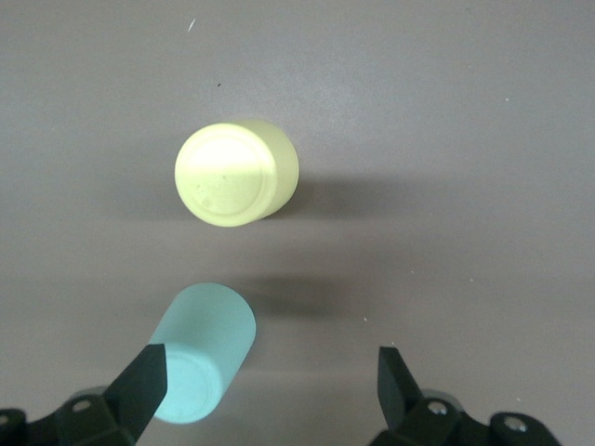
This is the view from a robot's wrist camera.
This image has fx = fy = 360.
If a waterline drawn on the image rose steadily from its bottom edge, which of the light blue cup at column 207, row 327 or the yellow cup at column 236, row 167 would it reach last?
the yellow cup
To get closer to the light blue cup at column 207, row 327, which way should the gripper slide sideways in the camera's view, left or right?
left
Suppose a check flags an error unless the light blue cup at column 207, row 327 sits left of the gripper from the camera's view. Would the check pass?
yes
